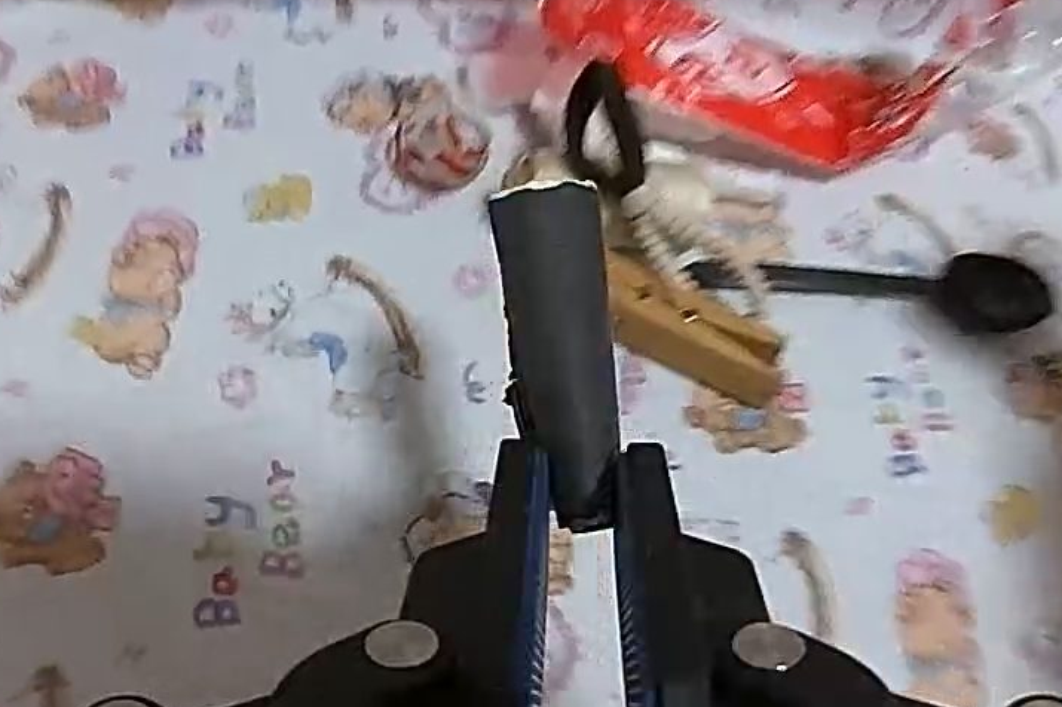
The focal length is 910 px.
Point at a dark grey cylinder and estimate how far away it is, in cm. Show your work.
Pixel: (557, 326)
Endpoints: (541, 179), (576, 533)
Span in pixels = √((576 − 541)² + (533 − 179)²) = 356 px
True span ≈ 5.0 cm
Distance = focal length × true span ÷ span in pixels = 910 × 5.0 ÷ 356 = 12.8 cm
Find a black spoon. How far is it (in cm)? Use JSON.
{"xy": [945, 288], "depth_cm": 25.2}
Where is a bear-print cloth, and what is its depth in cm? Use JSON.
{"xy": [217, 340], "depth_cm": 20.6}
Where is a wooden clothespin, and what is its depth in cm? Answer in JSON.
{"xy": [692, 333], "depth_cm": 21.7}
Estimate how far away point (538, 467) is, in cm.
11.3
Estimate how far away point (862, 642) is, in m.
0.186
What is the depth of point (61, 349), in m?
0.195
